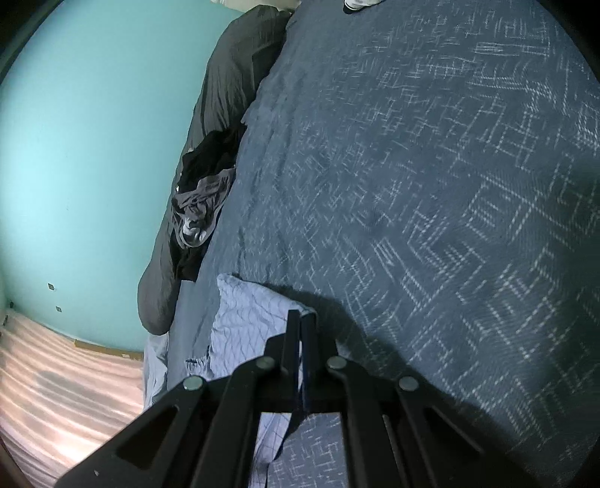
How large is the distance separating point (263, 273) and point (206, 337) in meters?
0.247

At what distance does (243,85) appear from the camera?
0.644 meters

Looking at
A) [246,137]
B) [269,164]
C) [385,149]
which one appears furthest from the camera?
[246,137]

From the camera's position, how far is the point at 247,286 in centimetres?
23.7

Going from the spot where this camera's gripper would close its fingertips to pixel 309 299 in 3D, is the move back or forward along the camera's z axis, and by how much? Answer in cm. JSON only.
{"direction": "forward", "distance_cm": 3.1}

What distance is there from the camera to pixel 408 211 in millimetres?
100

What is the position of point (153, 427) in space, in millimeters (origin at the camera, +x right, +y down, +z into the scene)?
(-44, 50, 44)

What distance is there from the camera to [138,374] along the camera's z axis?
5.295ft

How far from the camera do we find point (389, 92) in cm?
12.4

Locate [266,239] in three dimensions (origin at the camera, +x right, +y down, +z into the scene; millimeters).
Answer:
(-39, -22, 264)

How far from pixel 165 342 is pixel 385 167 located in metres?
1.593

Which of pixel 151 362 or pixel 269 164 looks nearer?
pixel 269 164

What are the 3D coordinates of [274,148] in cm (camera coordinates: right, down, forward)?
(-3.8, -16.2, 31.3)

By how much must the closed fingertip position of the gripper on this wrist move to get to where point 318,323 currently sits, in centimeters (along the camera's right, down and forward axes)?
(1.1, 0.5, 1.3)

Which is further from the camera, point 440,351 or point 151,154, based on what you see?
point 151,154

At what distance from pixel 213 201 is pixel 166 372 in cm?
117.6

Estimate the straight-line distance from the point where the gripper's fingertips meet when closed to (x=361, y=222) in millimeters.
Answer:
68

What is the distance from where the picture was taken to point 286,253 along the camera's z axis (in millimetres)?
213

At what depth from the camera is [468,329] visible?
60mm

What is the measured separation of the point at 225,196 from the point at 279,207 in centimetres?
36.0

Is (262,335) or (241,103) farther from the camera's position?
(241,103)

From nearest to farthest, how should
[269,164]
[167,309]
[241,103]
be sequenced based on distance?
[269,164] < [241,103] < [167,309]

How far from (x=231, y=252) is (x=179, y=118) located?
0.972 m

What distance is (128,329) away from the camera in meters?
1.536

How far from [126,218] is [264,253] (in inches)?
50.64

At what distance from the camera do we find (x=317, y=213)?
181 millimetres

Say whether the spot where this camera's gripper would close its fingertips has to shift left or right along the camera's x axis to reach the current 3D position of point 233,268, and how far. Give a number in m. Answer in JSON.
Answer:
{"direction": "left", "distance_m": 0.100}
